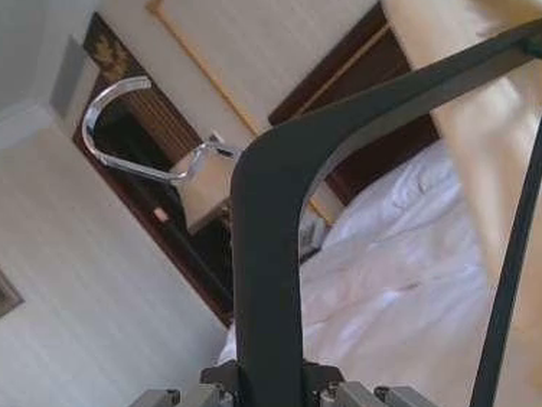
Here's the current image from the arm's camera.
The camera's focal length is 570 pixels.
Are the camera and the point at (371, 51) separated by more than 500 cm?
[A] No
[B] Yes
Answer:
[A] No
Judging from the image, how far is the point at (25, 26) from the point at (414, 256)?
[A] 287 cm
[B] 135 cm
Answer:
[A] 287 cm
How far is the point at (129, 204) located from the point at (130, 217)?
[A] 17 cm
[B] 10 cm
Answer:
[B] 10 cm
